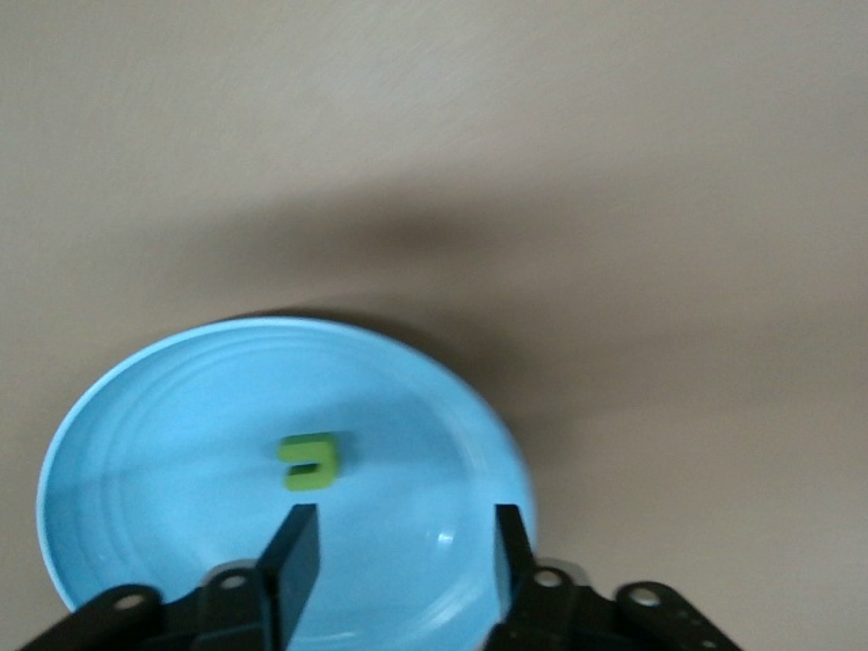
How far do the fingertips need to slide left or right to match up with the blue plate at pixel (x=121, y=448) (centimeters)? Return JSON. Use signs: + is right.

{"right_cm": -11.8}

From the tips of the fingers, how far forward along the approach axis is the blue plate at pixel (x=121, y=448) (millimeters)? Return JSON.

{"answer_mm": 48}

